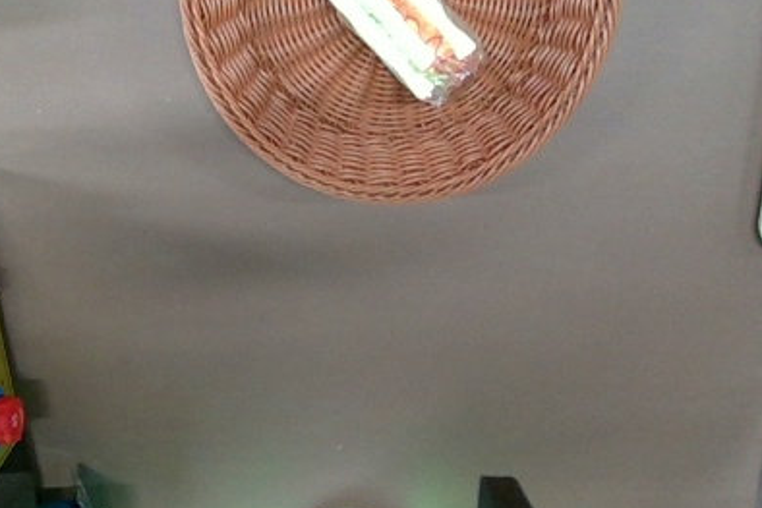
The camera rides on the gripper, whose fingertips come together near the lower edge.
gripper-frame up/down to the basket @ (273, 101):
9.4 centimeters up.
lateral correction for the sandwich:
Right.
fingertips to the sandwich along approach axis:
33.1 centimeters.
